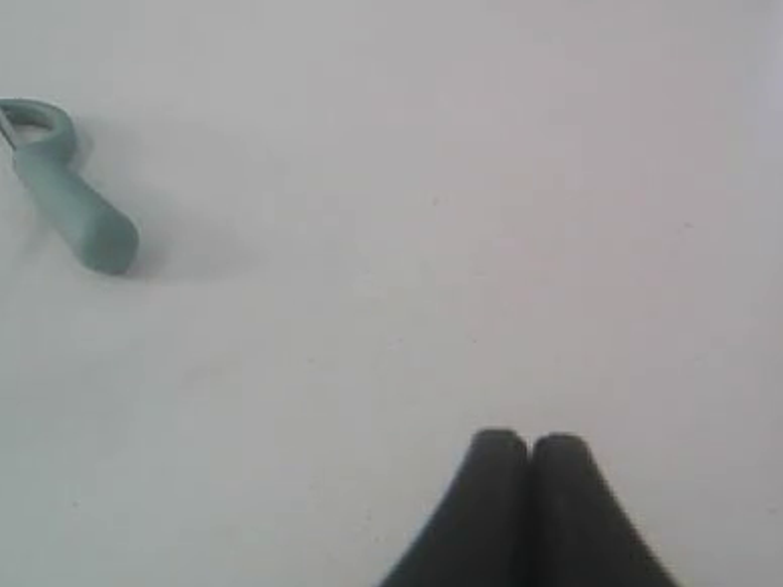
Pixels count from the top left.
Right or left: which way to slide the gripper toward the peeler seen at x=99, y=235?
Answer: left
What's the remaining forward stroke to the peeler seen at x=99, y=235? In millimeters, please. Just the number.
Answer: 273
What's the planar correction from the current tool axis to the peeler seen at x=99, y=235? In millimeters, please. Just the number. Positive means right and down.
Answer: -167, 63
